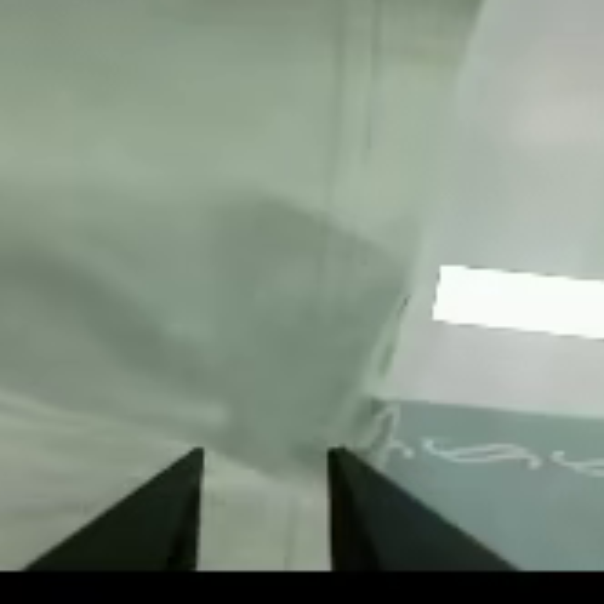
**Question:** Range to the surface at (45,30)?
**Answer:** The surface at (45,30) appears at a camera distance of 6.8 inches.

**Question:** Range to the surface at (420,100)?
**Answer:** The surface at (420,100) appears at a camera distance of 6.9 inches.

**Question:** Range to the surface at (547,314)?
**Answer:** The surface at (547,314) appears at a camera distance of 8.5 inches.

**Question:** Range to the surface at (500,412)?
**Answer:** The surface at (500,412) appears at a camera distance of 9.6 inches.

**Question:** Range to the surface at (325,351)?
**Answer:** The surface at (325,351) appears at a camera distance of 9.0 inches.

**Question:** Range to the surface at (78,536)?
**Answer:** The surface at (78,536) appears at a camera distance of 5.6 inches.

